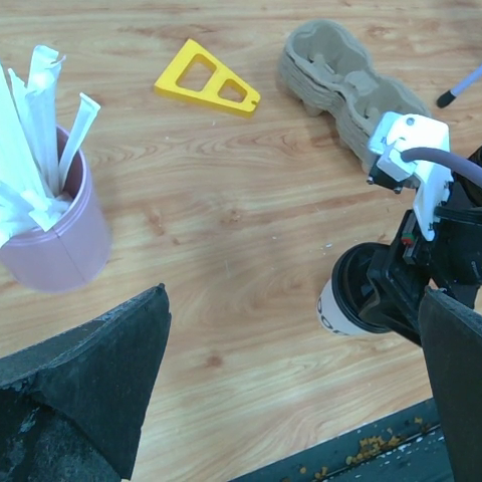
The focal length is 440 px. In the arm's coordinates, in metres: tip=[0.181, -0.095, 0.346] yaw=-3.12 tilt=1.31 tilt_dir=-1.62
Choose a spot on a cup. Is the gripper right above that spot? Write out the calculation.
Cup: at (338, 309)
Going straight down, the gripper lands at: (213, 386)
Gap right in the image ≈ 0.106 m
Gap up in the image ≈ 0.065 m
Image right, in the arm's axes = (cos(yaw), sin(yaw)) = (cos(-3.12), sin(-3.12)) = (-1.000, -0.022)
Image up, in the arm's axes = (-sin(yaw), cos(yaw)) = (0.022, -1.000)
Move = gap right × image right + gap up × image up = 0.106 × (-1.000, -0.022) + 0.065 × (0.022, -1.000) = (-0.105, -0.067) m
New position = tip + move = (0.181, -0.095) + (-0.105, -0.067) = (0.076, -0.162) m
Distance to move = √((-0.105)² + (-0.067)²) = 0.125 m
Lined up (within 0.02 m)? 0.125 ≥ 0.02, so no
